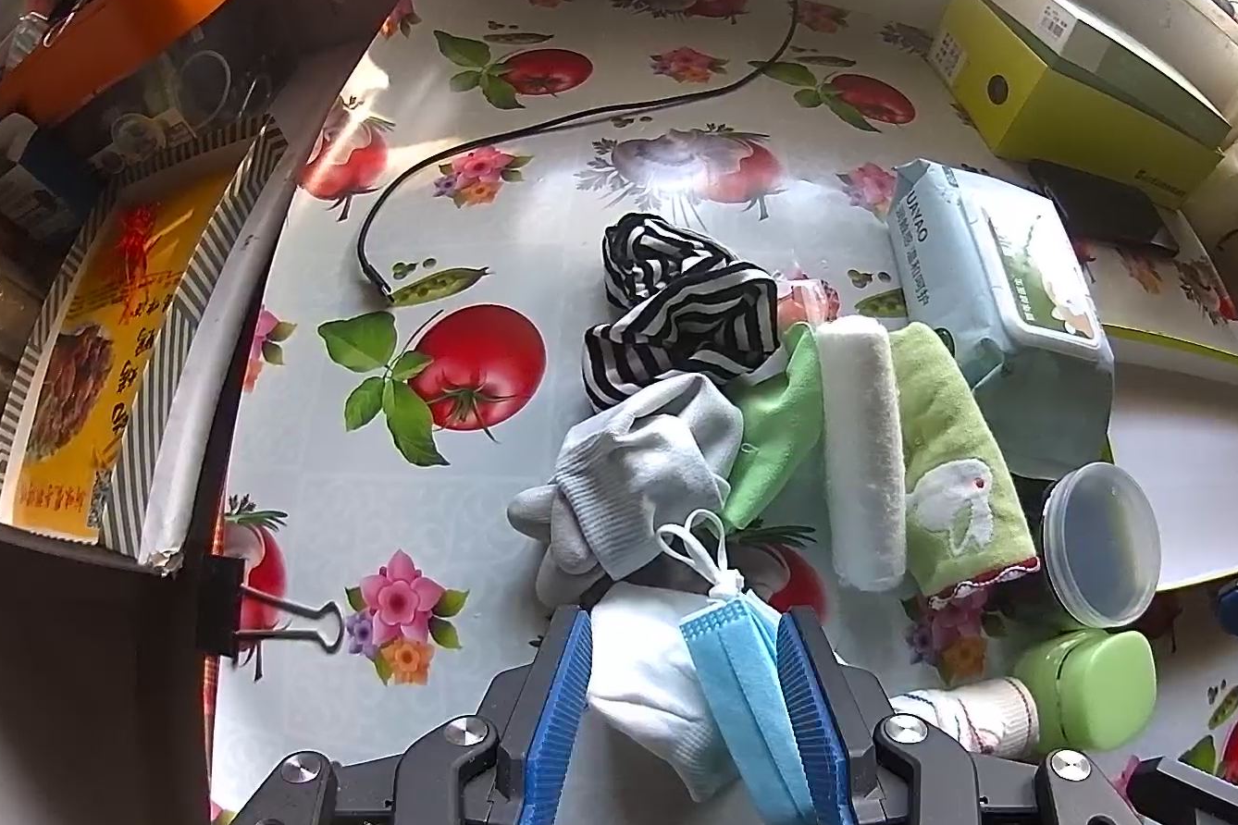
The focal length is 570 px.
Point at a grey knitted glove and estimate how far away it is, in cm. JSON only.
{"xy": [633, 477], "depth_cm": 19.8}
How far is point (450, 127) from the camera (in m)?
0.303
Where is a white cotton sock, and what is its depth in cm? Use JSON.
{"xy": [651, 690], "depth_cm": 18.5}
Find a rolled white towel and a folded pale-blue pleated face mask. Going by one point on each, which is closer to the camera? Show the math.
Rolled white towel: pixel (864, 449), depth ≈ 19.5 cm
Folded pale-blue pleated face mask: pixel (758, 718), depth ≈ 16.5 cm
Comparison: 16.5 < 19.5
Closer: folded pale-blue pleated face mask
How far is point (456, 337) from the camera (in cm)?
26.0
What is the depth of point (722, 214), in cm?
29.3
